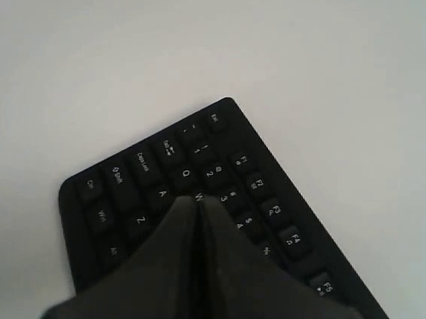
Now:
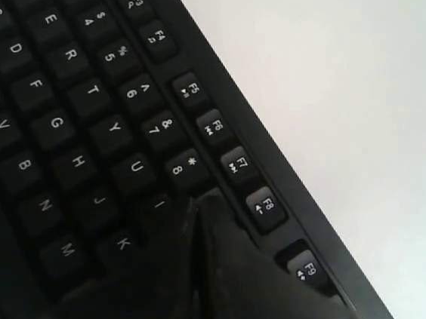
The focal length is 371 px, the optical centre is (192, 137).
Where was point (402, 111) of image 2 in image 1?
out of view
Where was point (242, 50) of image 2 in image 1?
[370, 253]
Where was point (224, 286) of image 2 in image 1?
on the gripper
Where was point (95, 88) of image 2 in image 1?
hidden
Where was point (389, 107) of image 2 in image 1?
out of view
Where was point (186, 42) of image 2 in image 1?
[323, 250]
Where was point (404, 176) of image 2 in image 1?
out of view
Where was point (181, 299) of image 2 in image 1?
on the gripper
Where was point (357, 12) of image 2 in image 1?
out of view
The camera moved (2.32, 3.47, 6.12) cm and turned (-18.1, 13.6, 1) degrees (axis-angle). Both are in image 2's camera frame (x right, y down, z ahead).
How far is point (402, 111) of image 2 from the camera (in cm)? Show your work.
In image 1: out of view, so can't triangulate
Depth ≈ 18.2 cm
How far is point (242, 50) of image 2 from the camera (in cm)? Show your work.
In image 1: (370, 253)
Lens distortion: small
Corrected for the turn = (370, 253) rotated by (18.1, -13.6, -1) degrees = (266, 126)
Shift in y = 126 − 50 = 76 px
Pixels from centre = 126 − 137 = -11 px
Depth = (focal length × move down − pixels from centre × move ahead) / shift = (371 × 3.47 − (-11) × 6.12) / 76 = (1287.37 − (-67.32)) / 76 = 1354.69 / 76 = 17.8 cm
